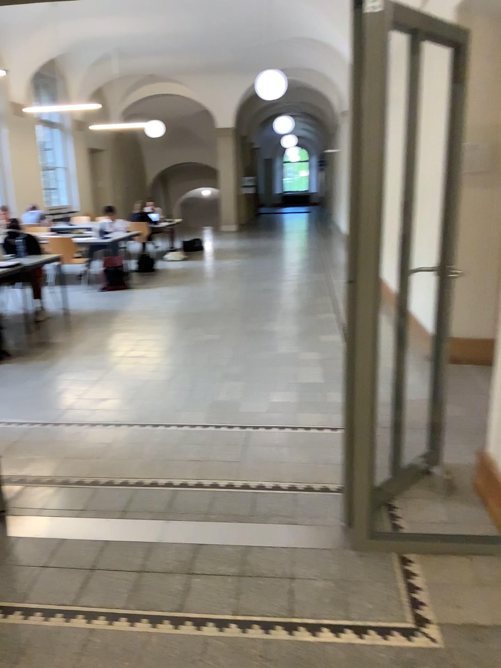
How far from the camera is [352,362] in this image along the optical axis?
2.17 metres

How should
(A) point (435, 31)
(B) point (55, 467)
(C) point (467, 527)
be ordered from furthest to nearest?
(B) point (55, 467)
(C) point (467, 527)
(A) point (435, 31)

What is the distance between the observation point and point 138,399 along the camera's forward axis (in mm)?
3988

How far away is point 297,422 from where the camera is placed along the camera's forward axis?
3.52 metres

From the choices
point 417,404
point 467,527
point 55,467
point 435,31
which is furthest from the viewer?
point 55,467

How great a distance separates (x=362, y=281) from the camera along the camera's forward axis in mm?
2062

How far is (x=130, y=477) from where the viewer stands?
2.91 m

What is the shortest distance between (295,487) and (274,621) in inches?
34.4

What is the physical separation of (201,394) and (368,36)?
273 cm

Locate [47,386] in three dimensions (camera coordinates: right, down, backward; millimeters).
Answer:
(-1563, 460, -4297)

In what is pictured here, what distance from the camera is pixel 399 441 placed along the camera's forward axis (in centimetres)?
242

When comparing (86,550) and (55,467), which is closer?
(86,550)

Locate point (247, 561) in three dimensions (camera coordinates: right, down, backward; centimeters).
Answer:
(-1, 95, -225)

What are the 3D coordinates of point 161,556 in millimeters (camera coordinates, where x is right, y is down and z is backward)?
(-360, 942, -2289)

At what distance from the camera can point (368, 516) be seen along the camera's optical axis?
2357mm

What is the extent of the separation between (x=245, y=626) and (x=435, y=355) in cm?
120

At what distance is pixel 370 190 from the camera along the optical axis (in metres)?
1.98

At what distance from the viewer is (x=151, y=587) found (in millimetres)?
2105

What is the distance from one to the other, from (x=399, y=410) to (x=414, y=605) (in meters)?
0.74

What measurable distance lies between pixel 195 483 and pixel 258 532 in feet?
1.75

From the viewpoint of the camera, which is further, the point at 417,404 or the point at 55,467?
the point at 55,467

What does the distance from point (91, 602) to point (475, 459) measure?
64.2 inches

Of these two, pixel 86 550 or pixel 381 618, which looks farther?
pixel 86 550
